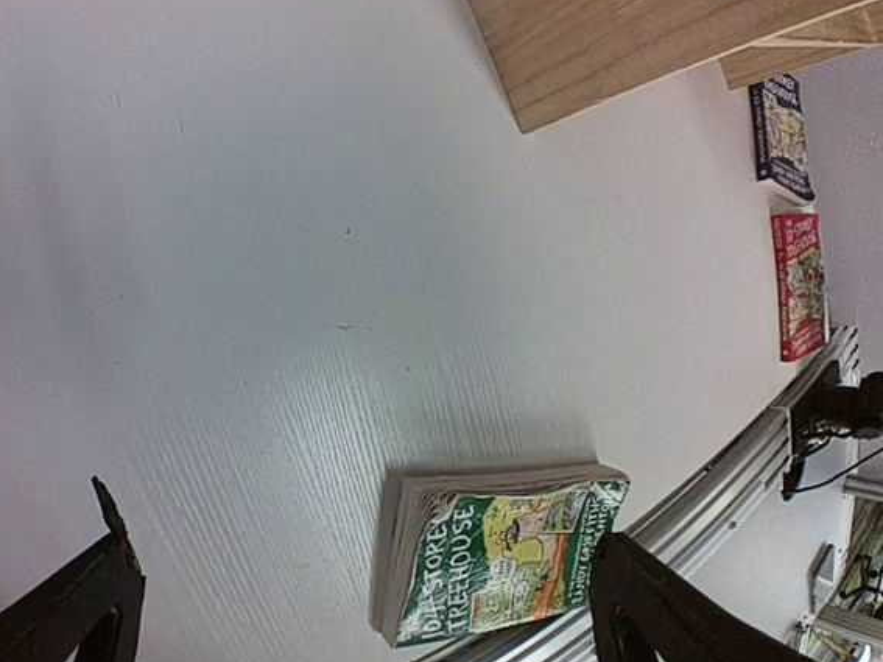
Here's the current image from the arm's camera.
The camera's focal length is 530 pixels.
Given the gripper's current pointing direction, how far ahead of the fingertips is the cover at 500,559, in centimeters? No need to be exact. Answer: 17
Please say whether the cover at 500,559 lies to the right of the robot's hand. Answer: Yes
